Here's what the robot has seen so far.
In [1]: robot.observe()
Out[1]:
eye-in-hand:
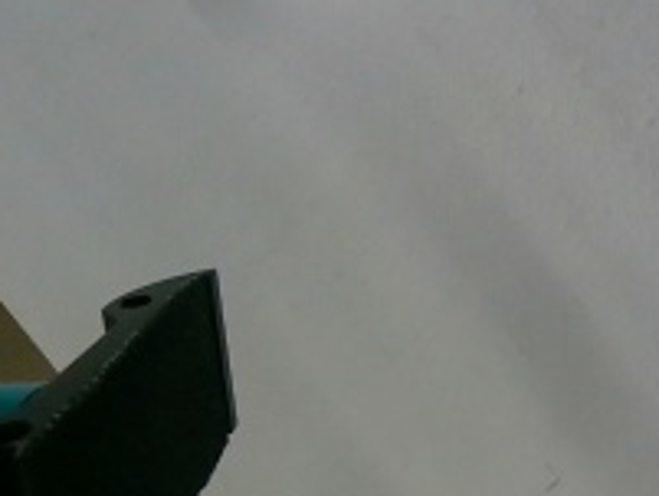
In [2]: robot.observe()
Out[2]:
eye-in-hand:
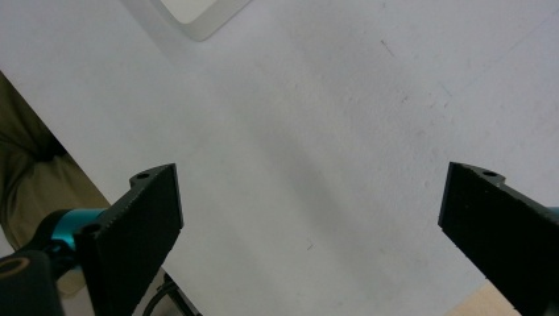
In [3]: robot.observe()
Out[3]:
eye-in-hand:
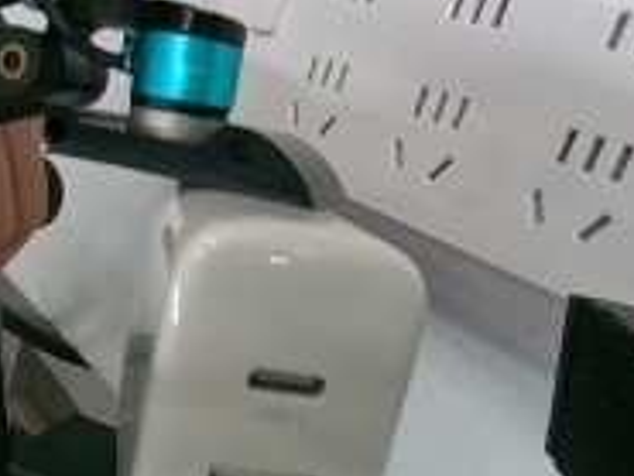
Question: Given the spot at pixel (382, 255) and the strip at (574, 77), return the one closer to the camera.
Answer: spot at pixel (382, 255)

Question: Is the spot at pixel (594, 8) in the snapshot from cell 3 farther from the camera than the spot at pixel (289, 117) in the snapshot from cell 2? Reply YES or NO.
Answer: NO

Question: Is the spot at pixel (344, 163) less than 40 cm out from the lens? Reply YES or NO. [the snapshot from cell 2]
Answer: YES

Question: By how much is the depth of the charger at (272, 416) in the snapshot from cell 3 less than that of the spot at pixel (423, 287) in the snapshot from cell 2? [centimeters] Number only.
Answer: 14.4

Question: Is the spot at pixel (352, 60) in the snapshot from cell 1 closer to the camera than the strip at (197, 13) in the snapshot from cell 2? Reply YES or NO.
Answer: NO

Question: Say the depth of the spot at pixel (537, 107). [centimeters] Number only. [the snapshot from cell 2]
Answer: 20.3

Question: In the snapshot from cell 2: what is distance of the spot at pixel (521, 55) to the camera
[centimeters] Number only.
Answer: 20.3

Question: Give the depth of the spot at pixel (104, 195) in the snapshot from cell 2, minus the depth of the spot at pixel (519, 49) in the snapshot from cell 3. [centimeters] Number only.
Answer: 3.4

